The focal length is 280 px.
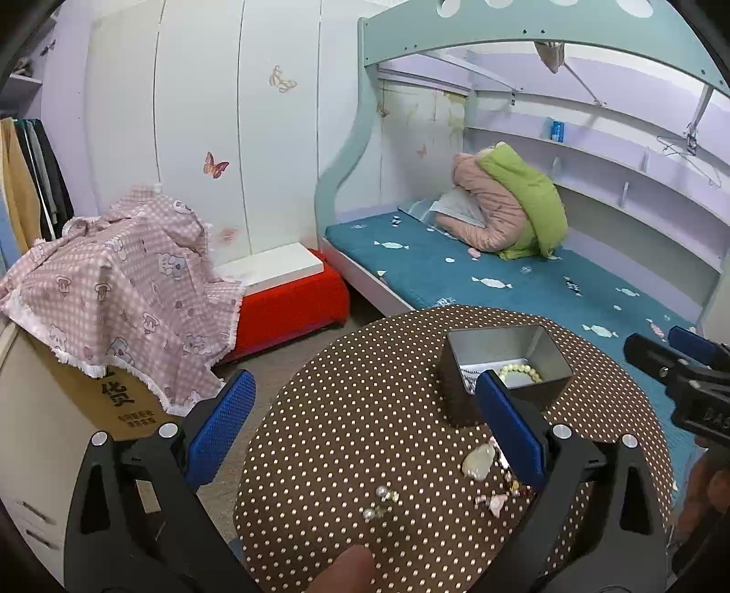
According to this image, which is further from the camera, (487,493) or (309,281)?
(309,281)

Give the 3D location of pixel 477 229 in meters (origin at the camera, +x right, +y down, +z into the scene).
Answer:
(0.564, -0.323, 1.302)

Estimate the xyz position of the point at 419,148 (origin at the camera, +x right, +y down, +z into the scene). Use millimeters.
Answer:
(345, -927, 1593)

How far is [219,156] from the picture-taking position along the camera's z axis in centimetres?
105.1

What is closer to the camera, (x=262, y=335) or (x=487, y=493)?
(x=487, y=493)

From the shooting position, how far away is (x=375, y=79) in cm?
119.7

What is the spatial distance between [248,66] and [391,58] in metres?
0.662

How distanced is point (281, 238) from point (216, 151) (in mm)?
587

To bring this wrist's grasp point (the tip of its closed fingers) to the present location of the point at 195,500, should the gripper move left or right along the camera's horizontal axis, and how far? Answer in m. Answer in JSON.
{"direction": "left", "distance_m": 0.037}

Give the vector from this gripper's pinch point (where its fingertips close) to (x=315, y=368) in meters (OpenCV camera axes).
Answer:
(-0.066, 0.065, 0.227)

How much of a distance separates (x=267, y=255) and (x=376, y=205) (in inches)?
28.30

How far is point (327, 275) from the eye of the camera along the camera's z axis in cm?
127.7

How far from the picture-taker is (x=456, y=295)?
1.003 meters

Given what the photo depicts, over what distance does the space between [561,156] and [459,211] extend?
0.770m

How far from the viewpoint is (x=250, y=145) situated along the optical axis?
3.626 feet

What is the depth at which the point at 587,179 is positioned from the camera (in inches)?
43.54

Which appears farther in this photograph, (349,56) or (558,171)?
(558,171)

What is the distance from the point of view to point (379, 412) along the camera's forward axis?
0.301 meters

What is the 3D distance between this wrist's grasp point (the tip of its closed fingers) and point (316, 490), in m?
0.186

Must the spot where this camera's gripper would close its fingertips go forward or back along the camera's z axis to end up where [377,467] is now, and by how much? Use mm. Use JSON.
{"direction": "forward", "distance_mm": 113}

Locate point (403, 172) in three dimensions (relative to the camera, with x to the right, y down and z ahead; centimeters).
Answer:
(23.5, -75.4, 162.6)

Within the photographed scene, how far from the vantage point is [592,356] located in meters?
0.344

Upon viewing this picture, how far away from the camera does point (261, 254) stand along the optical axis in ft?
4.500

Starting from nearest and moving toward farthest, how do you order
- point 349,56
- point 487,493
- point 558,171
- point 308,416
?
1. point 487,493
2. point 308,416
3. point 349,56
4. point 558,171

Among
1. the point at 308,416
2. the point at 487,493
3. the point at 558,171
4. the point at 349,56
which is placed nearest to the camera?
the point at 487,493

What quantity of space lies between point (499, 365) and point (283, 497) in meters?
0.316

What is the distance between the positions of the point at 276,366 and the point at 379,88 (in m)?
1.572
